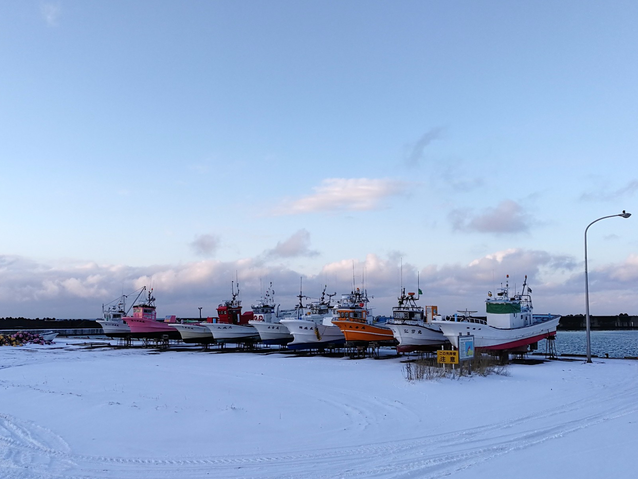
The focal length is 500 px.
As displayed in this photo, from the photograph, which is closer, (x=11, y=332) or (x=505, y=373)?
(x=505, y=373)

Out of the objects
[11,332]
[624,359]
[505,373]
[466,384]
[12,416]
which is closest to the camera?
[12,416]

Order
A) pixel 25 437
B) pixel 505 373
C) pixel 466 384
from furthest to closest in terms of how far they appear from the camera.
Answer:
pixel 505 373, pixel 466 384, pixel 25 437

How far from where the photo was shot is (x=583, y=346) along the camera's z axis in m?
69.8

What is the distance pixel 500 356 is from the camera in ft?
112

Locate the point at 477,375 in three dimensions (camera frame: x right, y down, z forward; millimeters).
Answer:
(7182, 6241, 23159)

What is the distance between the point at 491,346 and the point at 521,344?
197 inches

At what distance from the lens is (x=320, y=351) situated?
48.9m

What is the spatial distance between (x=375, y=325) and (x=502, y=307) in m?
10.6

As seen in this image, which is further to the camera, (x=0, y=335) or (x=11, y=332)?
(x=11, y=332)

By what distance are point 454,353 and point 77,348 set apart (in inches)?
1598

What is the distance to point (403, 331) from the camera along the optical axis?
125 feet

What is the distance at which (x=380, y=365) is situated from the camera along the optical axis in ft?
108

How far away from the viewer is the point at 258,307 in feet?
192

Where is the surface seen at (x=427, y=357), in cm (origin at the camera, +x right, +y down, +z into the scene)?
(795, 870, 3706)

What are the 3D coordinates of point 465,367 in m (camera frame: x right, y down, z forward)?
(6.87, 6.07, 23.88)

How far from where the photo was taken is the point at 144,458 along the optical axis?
31.4 ft

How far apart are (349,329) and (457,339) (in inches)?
521

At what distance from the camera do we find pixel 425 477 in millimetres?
8521

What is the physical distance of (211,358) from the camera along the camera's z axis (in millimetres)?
38267

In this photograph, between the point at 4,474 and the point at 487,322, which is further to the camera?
the point at 487,322

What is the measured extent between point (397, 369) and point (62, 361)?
22.2m

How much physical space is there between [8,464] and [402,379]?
57.3 ft
